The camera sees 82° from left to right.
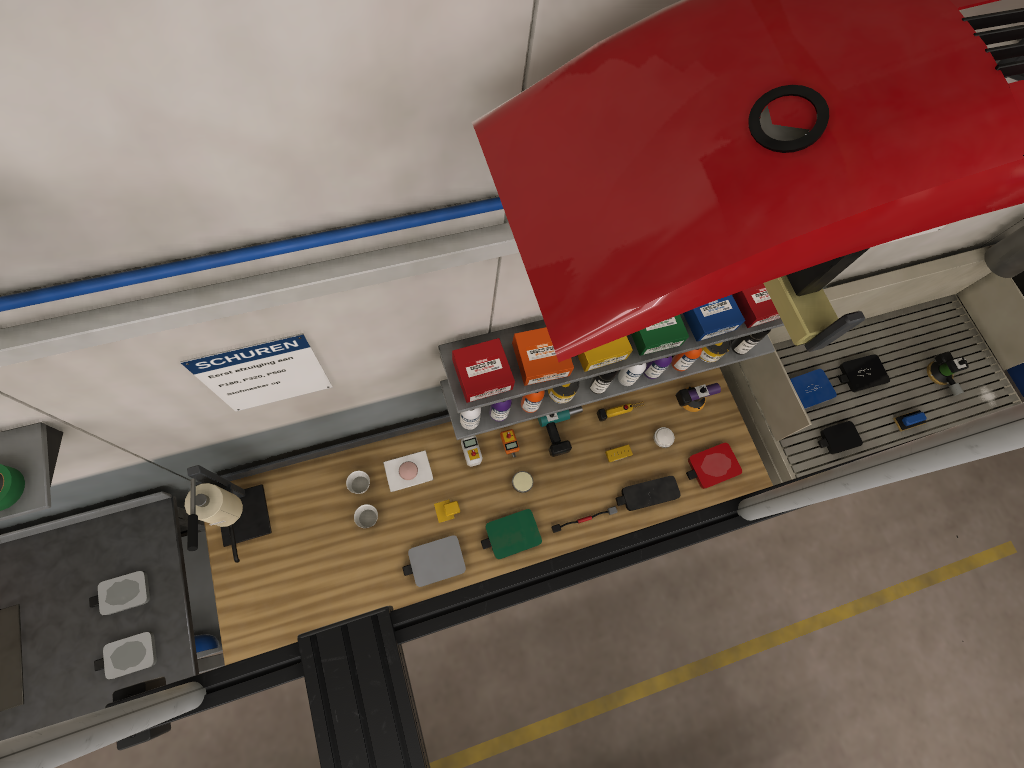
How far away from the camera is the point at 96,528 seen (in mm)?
2249

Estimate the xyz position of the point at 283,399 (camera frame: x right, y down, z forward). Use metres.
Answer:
(-0.721, 0.049, 1.858)

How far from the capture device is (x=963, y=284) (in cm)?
288.0

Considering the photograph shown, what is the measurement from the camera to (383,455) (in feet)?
8.039

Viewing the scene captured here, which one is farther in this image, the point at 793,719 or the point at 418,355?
the point at 793,719

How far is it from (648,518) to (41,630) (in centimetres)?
231.1

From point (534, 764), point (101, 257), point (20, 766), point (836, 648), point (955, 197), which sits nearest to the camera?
point (20, 766)

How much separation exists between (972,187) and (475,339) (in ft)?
4.456

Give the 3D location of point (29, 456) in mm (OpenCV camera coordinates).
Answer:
(-1221, 184, 1490)

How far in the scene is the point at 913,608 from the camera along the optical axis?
3322mm

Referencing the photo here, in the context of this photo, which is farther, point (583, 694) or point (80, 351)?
point (583, 694)

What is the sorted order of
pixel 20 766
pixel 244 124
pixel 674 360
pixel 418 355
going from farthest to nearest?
pixel 674 360 → pixel 418 355 → pixel 244 124 → pixel 20 766

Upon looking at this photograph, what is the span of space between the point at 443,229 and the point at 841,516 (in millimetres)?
3221

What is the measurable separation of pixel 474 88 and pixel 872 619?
359.0 cm

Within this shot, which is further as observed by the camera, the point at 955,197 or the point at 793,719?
the point at 793,719

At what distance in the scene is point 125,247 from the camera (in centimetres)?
104.4

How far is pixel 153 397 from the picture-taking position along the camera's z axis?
5.227 feet

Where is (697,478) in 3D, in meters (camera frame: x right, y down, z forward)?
(0.799, 0.407, 2.535)

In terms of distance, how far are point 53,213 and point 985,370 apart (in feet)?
11.851

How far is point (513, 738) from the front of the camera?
2.911 m

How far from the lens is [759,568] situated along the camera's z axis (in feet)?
10.881

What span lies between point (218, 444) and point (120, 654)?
834 millimetres

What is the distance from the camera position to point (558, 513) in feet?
7.995
